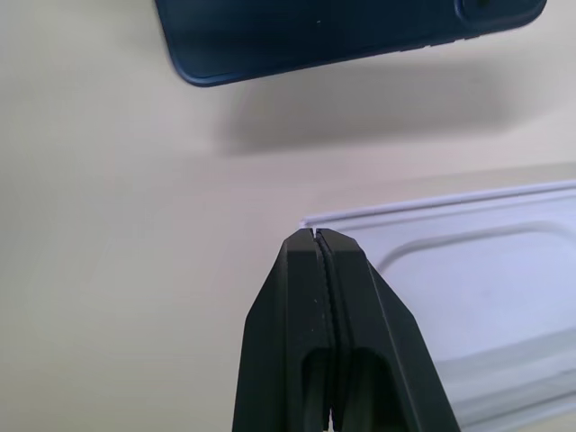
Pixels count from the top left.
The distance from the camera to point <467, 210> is 14.8 centimeters.
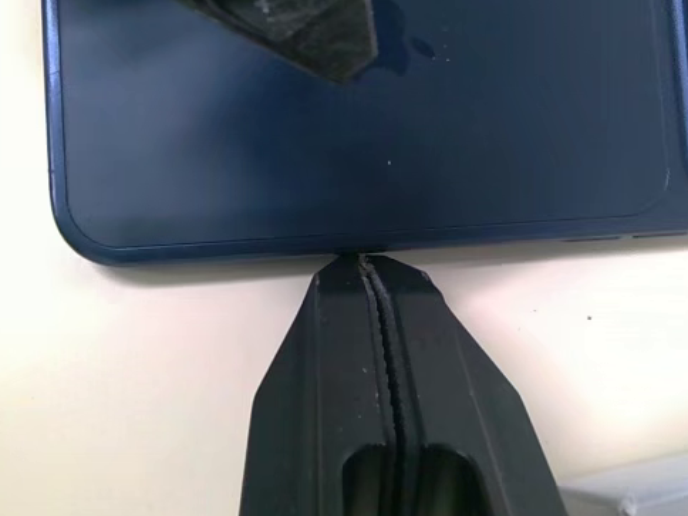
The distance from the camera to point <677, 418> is 11.5 centimeters.
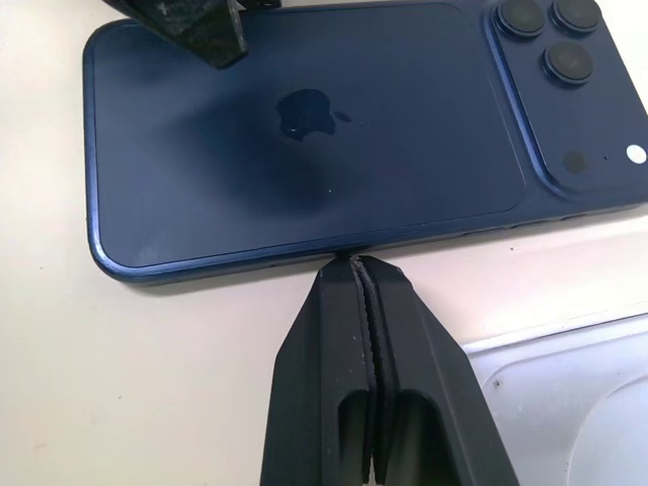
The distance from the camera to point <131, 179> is 9.2 centimeters.
